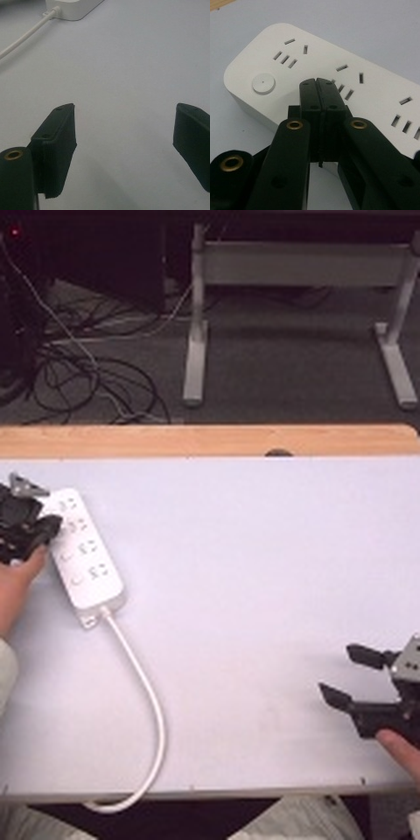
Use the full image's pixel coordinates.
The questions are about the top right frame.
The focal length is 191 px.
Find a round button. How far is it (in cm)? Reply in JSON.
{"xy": [262, 82], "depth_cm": 11.9}
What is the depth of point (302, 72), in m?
0.122
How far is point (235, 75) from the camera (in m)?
0.125
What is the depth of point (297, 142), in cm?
6.6
